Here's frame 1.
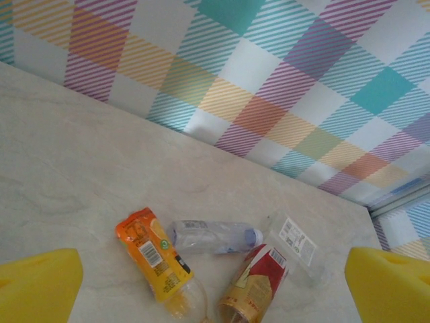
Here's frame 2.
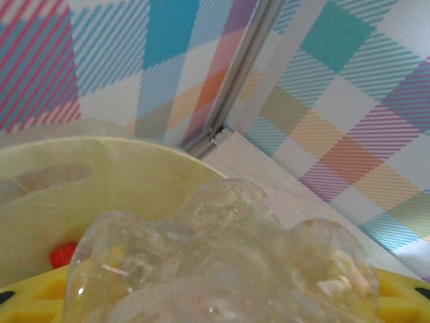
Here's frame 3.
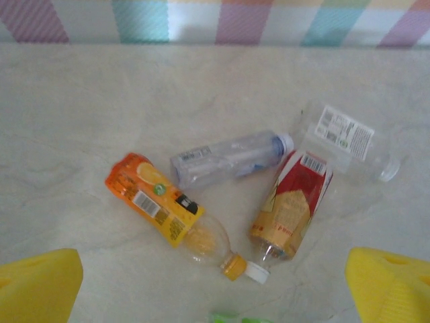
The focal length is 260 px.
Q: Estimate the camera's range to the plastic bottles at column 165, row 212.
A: It's 316mm away.
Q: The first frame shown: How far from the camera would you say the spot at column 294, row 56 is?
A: I'd estimate 474mm.
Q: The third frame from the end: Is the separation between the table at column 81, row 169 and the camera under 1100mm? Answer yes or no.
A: yes
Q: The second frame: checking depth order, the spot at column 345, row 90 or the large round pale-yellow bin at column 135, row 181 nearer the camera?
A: The large round pale-yellow bin at column 135, row 181 is closer.
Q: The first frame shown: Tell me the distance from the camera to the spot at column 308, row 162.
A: Depth: 699mm.
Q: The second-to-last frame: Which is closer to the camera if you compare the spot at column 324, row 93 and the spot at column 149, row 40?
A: Should be the spot at column 149, row 40.
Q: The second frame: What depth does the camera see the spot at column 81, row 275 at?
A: 68mm, roughly.
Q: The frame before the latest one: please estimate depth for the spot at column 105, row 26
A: I'd say 233mm.
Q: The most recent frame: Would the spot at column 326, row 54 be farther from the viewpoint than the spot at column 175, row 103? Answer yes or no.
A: yes
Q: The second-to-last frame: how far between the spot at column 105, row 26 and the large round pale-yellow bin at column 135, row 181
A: roughly 142mm
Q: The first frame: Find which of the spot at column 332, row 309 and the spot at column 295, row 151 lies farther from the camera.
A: Looks like the spot at column 295, row 151.
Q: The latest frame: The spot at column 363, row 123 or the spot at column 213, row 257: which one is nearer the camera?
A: The spot at column 213, row 257, I think.
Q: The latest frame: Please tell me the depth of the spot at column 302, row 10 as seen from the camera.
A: It's about 459mm away.
